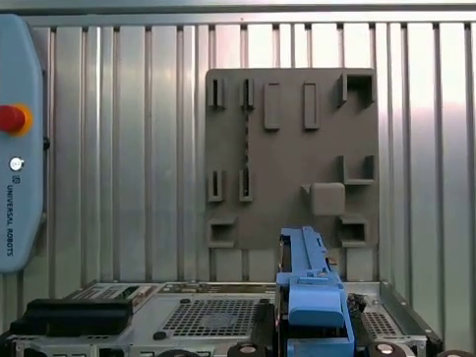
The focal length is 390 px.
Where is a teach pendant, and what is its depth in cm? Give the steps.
Pixel: (0, 135)
Edge pixels: (6, 15), (6, 272)
Apparent size = 272 − 15 = 257 px
Real size ≈ 29.1 cm
Distance from the camera = focal length × real size ÷ apparent size = 390 × 29.1 ÷ 257 = 44.2 cm
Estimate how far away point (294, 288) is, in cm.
14.1
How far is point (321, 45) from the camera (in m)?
0.48
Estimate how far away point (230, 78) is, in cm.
46.9
